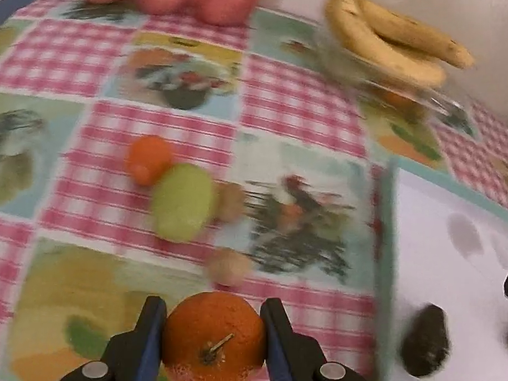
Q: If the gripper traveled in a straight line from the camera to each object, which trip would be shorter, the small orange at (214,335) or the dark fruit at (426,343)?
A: the small orange
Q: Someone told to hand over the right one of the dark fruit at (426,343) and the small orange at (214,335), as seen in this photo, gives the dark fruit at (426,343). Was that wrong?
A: no
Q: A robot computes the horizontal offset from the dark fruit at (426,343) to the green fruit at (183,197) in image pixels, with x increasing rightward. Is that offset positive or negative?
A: negative
